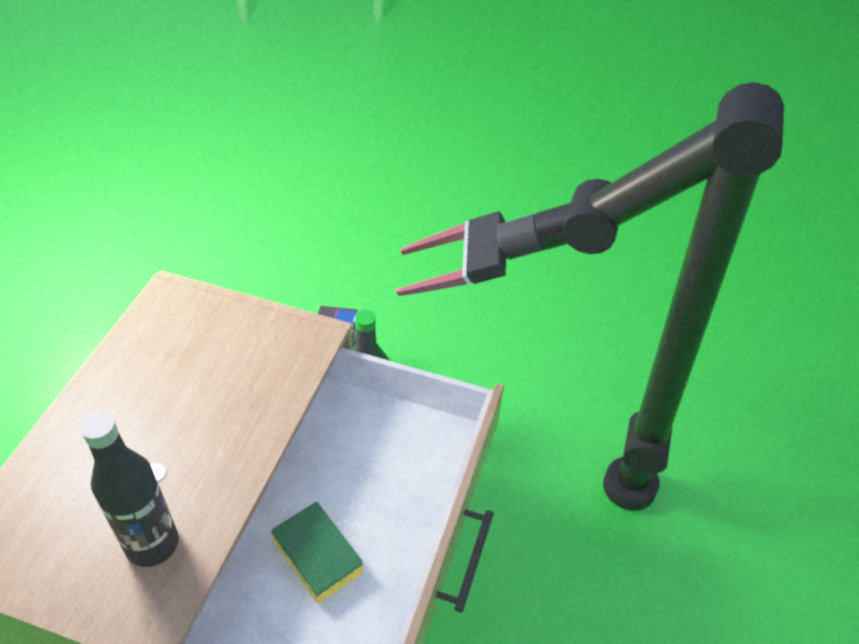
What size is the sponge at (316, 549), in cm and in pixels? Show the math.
Real span ≈ 10.8 cm
Edge pixels: (293, 516), (342, 586)
Span in pixels = √((342 − 293)² + (586 − 516)²) = 85 px
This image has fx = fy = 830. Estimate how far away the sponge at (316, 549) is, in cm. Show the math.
Depth = focal length × real span ÷ span in pixels = 830 × 10.8 ÷ 85 = 105.5 cm
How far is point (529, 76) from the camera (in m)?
2.194
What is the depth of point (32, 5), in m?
2.351
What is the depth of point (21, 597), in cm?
88.3
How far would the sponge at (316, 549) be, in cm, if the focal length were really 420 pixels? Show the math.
Depth = focal length × real span ÷ span in pixels = 420 × 10.8 ÷ 85 = 53.4 cm
